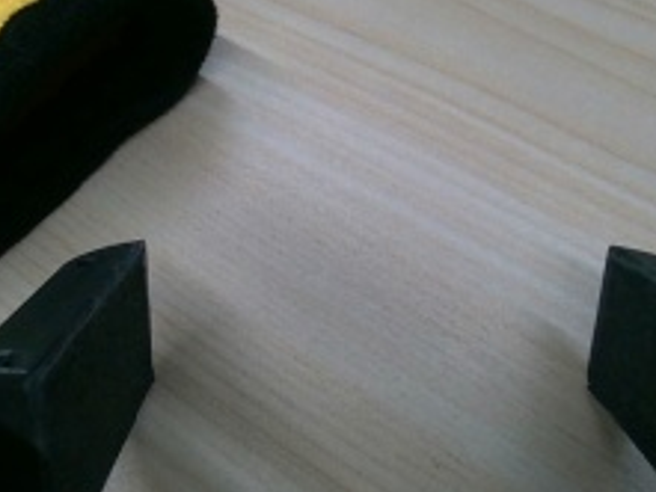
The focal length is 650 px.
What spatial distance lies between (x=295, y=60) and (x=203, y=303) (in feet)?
0.19

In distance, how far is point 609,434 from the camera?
102 millimetres

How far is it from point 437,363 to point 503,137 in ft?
0.16

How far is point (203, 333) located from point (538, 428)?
5.5 cm

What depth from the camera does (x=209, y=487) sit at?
95 mm

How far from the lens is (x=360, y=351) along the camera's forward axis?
107 millimetres

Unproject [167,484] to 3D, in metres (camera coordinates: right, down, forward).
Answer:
(-0.024, 0.035, 0.095)

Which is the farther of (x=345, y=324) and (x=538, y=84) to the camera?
(x=538, y=84)

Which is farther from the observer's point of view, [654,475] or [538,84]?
[538,84]

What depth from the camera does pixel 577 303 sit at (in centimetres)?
11.2

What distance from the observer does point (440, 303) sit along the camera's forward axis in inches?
4.37

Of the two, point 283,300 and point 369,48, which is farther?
point 369,48

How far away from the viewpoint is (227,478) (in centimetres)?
9.6

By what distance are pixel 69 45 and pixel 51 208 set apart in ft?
0.10

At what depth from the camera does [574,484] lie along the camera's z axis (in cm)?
9.8

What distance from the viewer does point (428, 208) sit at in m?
0.12

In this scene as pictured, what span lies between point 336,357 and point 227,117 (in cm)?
5.4

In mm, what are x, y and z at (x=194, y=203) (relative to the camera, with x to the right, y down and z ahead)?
(-25, -8, 118)

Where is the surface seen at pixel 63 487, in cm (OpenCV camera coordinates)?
(-2.7, 2.4, 6.4)

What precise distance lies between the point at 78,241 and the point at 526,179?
84 millimetres

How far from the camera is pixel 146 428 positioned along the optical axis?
99 millimetres
